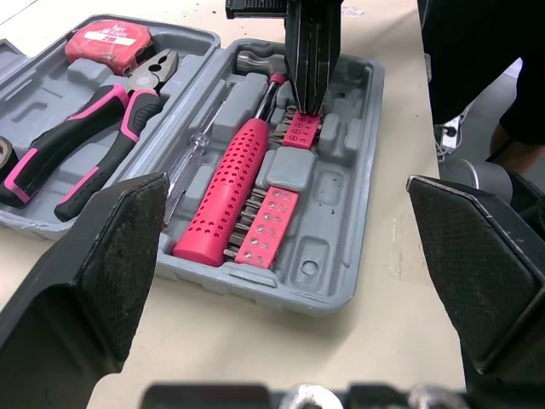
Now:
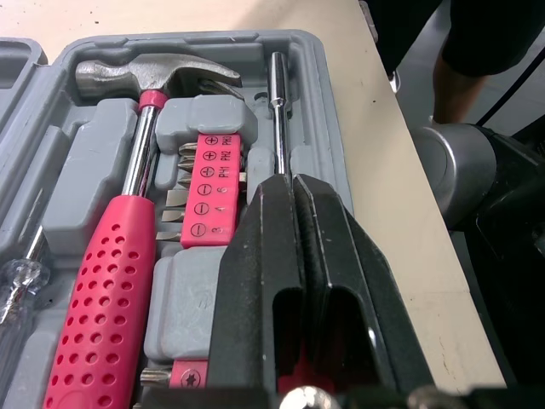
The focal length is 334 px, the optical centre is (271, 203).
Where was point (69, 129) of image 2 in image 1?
[228, 84]
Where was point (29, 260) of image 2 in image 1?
[204, 135]
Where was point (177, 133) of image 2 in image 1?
[288, 98]
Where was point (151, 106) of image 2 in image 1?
[276, 81]
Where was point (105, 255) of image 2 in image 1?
[245, 138]
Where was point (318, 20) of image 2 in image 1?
[388, 59]
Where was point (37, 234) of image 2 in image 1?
[208, 125]
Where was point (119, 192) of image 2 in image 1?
[253, 117]
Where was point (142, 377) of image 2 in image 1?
[252, 192]
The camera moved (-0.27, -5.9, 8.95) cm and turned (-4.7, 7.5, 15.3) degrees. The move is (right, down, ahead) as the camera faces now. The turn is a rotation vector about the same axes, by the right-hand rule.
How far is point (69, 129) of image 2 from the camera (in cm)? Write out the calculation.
Same point in image 1: (228, 84)
Lens distortion: small
Without the rotation = (228, 84) rotated by (4.7, -7.5, -15.3) degrees = (145, 71)
Parallax in x = 145 - 69 = 76 px
Pixels from centre = 145 - 271 = -126 px
Depth = (focal length * move right - pixels from centre * move ahead) / parallax = (334 * (-0.27) - (-126) * 8.95) / 76 = (-90.18 - (-1127.7)) / 76 = 1037.52 / 76 = 13.7 cm
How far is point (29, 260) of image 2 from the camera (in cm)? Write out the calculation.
Same point in image 1: (204, 135)
Lens distortion: small
Without the rotation = (204, 135) rotated by (4.7, -7.5, -15.3) degrees = (135, 130)
Parallax in y = 130 - 260 = -130 px
Pixels from centre = 130 - 203 = -73 px
Depth = (focal length * move down - pixels from centre * move ahead) / parallax = (334 * (-5.9) - (-73) * 8.95) / (-130) = (-1970.6 - (-653.35)) / (-130) = -1317.25 / (-130) = 10.1 cm
